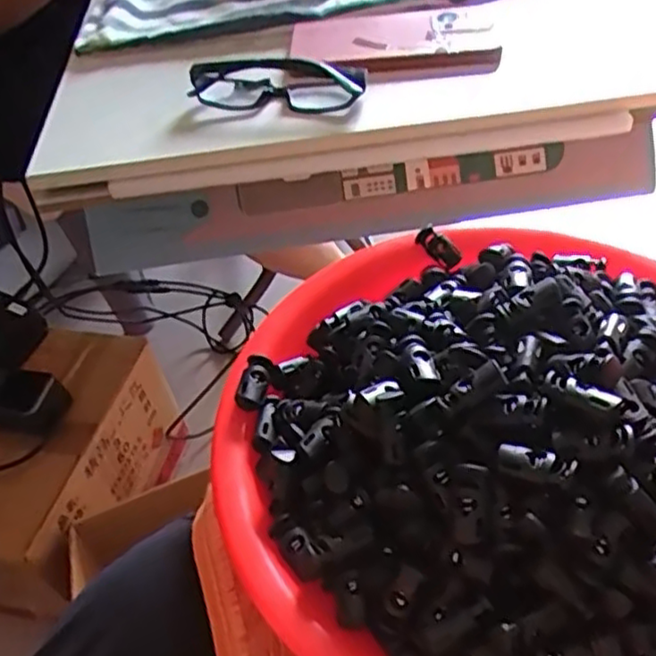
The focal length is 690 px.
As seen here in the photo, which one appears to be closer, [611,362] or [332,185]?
[611,362]

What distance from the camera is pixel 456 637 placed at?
0.237 m

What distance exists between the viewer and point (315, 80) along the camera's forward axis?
53.8 cm

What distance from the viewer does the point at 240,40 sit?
2.058ft

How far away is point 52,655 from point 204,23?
543 mm

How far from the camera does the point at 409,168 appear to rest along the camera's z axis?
611mm

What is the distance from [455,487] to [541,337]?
7.5 centimetres

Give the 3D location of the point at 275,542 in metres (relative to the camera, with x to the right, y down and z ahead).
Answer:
(-0.021, 0.088, 0.281)

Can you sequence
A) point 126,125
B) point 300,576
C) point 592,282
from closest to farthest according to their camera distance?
point 300,576, point 592,282, point 126,125

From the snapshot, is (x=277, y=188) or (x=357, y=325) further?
(x=277, y=188)

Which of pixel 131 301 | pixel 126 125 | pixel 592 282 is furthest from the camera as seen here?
pixel 131 301

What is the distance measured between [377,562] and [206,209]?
440 millimetres

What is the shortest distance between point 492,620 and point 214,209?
45.4 centimetres

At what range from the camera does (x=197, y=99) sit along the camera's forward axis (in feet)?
1.779

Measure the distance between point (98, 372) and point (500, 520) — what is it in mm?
632

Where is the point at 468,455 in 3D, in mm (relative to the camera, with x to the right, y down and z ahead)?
(52, 47, 254)

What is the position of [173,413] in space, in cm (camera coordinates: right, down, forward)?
(-19.9, 11.0, 88.9)

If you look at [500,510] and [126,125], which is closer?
[500,510]

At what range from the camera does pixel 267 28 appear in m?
0.640

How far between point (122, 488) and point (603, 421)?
647 millimetres

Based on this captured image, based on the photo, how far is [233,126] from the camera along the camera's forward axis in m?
0.527

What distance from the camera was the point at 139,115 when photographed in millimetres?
717

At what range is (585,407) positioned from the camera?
251 mm
